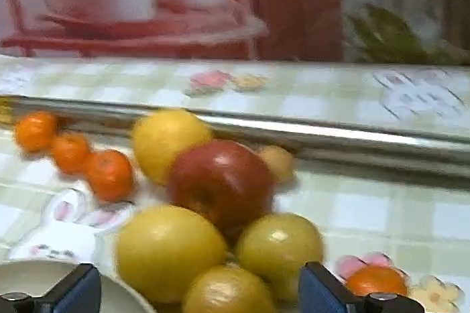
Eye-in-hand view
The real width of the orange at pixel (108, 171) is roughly 34 millimeters.
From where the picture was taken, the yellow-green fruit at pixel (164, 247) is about 256 millimeters away.
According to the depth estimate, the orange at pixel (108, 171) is 349 millimeters from the camera.
